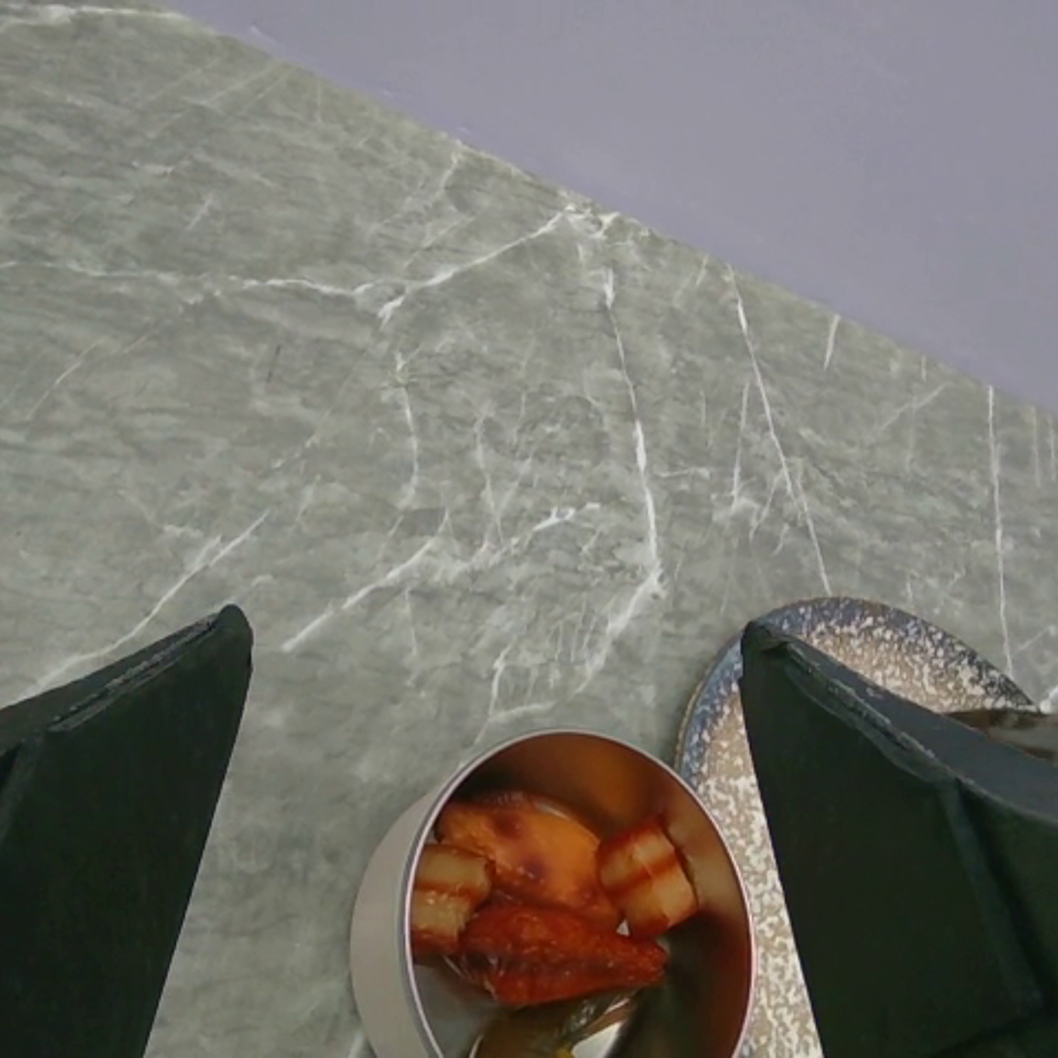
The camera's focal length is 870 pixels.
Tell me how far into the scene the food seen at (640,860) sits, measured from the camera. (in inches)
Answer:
Roughly 11.2 inches
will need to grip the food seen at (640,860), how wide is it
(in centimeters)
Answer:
Roughly 2.7 centimeters
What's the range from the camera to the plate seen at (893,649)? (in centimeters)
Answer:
Roughly 43.9 centimeters
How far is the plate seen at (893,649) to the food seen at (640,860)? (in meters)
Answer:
Roughly 0.221 meters
